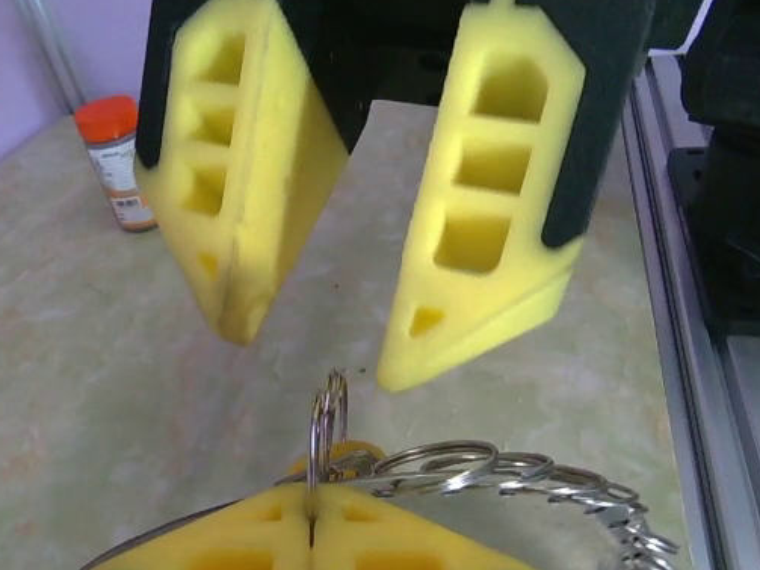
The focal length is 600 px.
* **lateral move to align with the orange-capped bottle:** 0.171 m to the left
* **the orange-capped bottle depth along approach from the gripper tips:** 0.411 m
